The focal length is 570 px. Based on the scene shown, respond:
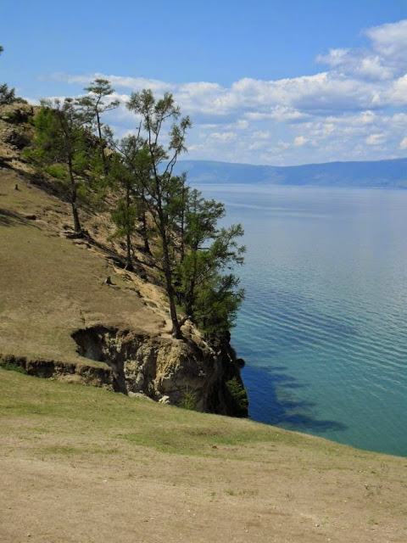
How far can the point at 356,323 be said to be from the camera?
70.6 m

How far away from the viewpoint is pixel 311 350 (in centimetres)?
6175

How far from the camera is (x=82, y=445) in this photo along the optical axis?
20.5 metres

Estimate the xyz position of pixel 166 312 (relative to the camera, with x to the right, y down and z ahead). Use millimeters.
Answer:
(-3097, 3453, 47438)

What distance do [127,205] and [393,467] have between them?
42.5m

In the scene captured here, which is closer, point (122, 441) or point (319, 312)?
point (122, 441)

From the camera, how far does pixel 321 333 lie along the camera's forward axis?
2633 inches

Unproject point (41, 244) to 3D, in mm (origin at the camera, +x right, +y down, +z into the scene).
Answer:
(-14982, -2477, 52406)

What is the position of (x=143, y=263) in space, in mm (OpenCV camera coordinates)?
(-7280, -981, 68812)

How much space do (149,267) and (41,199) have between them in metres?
15.7

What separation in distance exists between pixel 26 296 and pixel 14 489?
996 inches

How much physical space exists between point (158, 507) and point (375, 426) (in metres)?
33.6

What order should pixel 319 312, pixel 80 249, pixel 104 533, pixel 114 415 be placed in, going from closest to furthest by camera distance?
pixel 104 533
pixel 114 415
pixel 80 249
pixel 319 312

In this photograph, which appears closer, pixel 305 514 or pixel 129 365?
pixel 305 514

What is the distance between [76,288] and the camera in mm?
43500

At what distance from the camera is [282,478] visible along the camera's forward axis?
20.4 meters

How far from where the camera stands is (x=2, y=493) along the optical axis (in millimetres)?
14852

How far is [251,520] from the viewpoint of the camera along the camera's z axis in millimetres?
15641

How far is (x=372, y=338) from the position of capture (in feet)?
212

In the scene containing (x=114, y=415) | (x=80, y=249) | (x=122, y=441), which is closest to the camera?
(x=122, y=441)

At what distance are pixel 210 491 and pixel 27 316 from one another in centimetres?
2221

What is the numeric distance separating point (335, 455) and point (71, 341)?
54.9 feet

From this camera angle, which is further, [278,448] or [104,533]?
[278,448]
